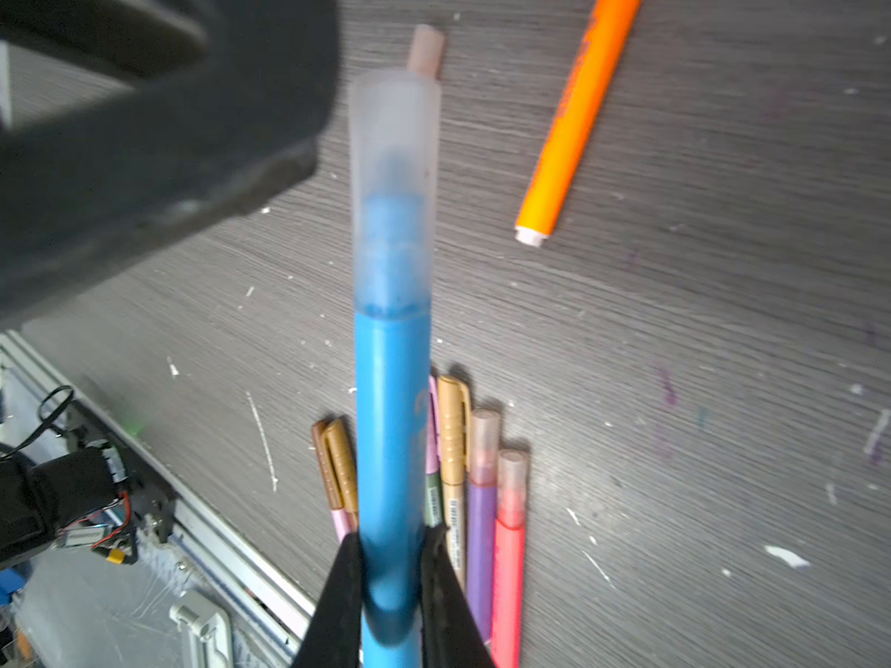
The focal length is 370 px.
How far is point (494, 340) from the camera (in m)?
0.199
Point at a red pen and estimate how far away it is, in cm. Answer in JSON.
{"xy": [513, 465], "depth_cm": 19.1}
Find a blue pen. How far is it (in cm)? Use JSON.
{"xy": [394, 627], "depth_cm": 6.7}
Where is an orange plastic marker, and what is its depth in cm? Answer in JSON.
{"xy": [565, 131], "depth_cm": 15.7}
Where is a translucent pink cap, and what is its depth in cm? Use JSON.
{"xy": [483, 418], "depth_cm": 19.6}
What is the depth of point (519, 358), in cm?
19.4
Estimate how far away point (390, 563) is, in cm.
7.7
